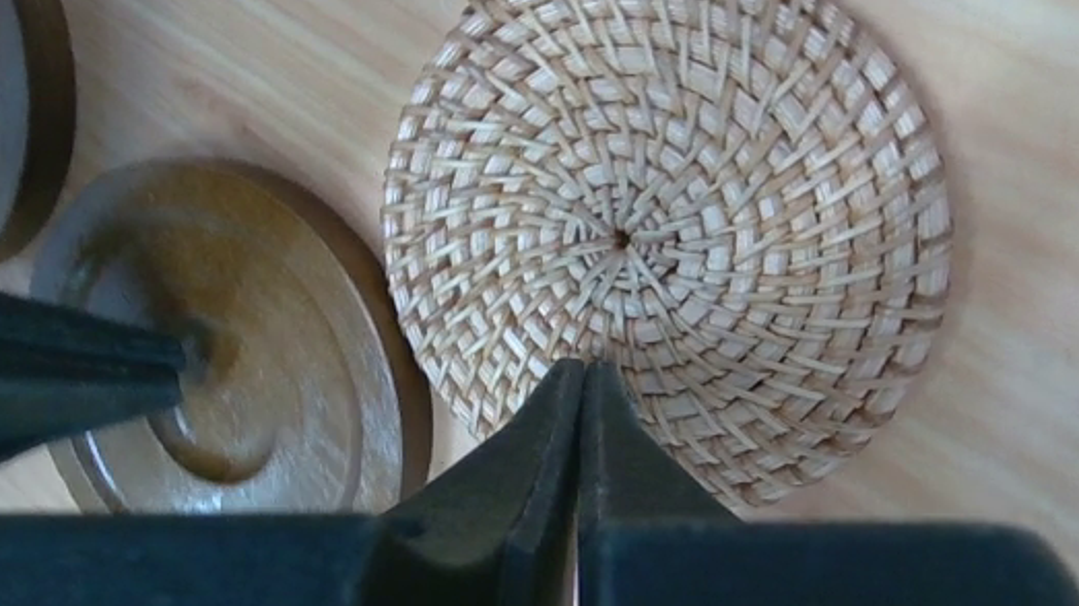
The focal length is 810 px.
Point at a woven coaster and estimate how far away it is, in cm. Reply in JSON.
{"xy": [663, 167], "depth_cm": 13.9}
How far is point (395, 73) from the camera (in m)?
0.159
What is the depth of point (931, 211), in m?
0.127
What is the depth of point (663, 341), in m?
0.146
